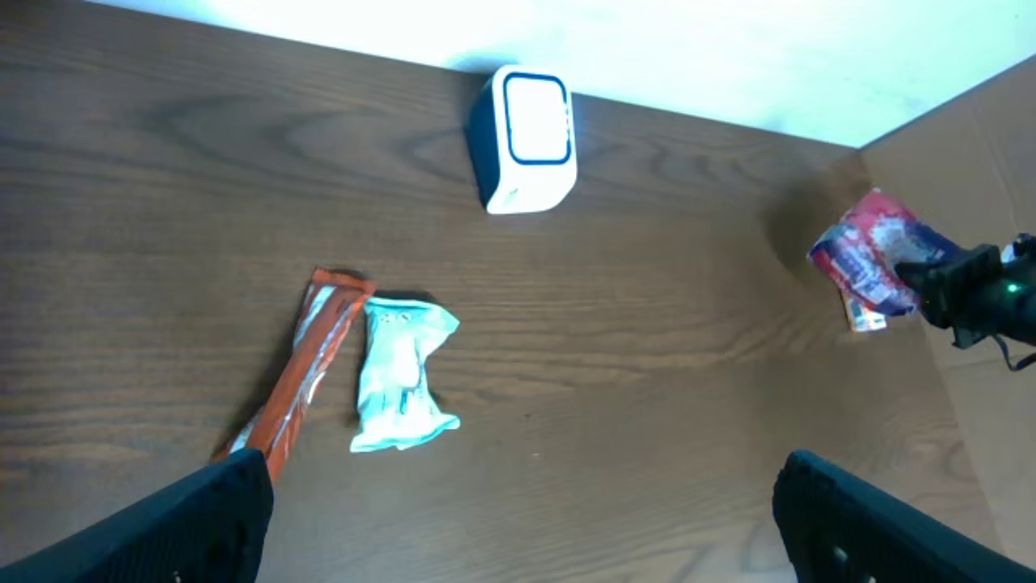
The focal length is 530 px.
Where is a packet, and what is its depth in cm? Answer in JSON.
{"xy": [411, 324], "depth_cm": 41.9}
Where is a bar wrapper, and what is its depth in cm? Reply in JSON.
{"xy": [879, 237], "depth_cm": 62.8}
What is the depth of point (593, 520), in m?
0.490
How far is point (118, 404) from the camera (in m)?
0.345
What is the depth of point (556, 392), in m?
0.511
